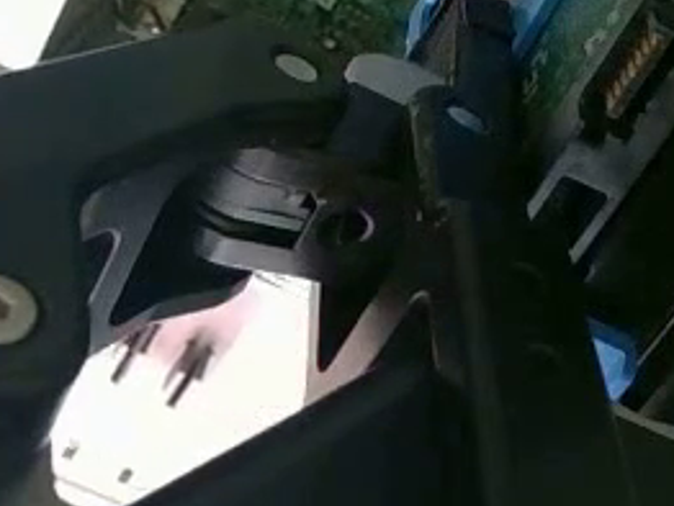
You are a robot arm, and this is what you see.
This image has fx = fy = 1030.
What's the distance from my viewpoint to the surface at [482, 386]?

Roughly 8 cm from the viewpoint.

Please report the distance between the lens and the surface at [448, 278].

I'd estimate 9 cm.

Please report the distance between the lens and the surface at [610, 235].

12 cm.

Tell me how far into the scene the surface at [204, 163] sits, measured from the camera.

Around 10 cm.

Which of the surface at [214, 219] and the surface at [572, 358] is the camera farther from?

Farther: the surface at [214, 219]

